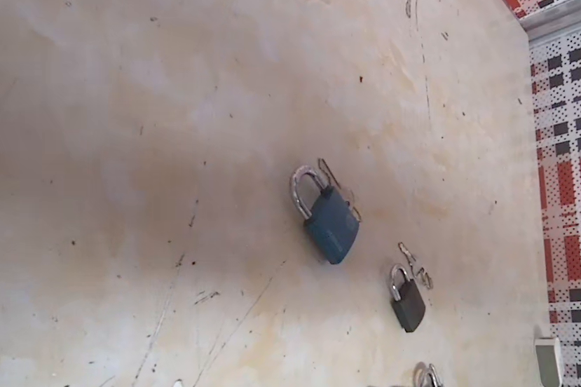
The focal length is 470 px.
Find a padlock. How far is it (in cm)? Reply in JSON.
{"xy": [331, 221], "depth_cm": 31.2}
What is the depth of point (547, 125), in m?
0.795
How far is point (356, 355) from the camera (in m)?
0.341
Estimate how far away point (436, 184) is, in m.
0.463
